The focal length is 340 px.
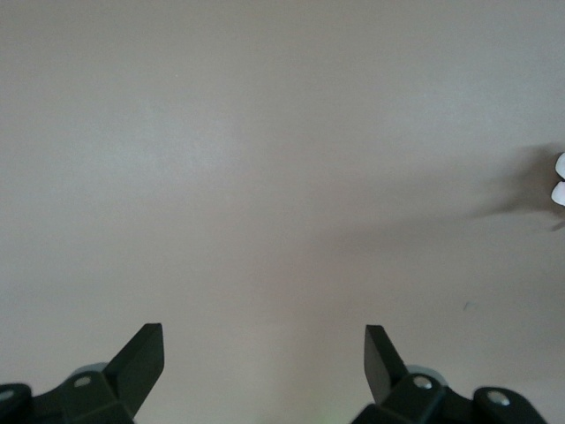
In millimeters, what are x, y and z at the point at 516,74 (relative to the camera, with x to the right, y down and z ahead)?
(399, -244, 586)

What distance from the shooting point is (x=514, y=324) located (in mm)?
658

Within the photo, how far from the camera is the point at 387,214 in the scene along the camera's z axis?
62.3cm

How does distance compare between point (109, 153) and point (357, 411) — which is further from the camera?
point (357, 411)

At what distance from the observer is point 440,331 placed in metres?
0.66

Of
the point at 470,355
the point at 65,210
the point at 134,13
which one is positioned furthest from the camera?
the point at 470,355

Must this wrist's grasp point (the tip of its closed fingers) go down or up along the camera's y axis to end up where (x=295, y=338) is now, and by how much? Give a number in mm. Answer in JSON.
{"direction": "down", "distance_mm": 175}

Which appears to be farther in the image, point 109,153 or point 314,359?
point 314,359

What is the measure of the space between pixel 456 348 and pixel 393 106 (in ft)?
1.57

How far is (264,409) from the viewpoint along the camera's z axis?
0.68 metres

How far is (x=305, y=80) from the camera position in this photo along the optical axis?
58.6 cm

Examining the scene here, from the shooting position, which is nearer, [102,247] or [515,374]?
[102,247]

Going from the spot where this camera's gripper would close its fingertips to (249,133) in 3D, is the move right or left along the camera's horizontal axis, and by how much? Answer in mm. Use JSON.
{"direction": "left", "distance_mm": 52}

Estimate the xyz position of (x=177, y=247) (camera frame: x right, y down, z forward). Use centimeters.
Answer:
(-20.0, 5.9, 63.1)

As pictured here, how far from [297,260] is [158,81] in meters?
0.40

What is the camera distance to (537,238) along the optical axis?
63.1 cm

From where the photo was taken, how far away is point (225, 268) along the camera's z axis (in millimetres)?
638

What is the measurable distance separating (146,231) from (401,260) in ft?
1.55

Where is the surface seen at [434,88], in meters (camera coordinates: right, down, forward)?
(0.259, -0.220, 0.589)

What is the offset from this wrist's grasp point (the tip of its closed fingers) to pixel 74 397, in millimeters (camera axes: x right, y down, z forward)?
(-54, -6, -60)

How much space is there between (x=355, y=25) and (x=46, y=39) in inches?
20.51

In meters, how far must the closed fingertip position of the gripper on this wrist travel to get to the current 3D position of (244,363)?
0.56

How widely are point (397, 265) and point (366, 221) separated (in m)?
0.10

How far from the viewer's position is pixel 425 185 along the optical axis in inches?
24.22

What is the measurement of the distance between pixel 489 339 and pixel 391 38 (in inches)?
23.26

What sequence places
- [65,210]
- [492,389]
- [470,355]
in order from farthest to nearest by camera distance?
[470,355] > [65,210] > [492,389]

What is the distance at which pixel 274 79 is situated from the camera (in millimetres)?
585
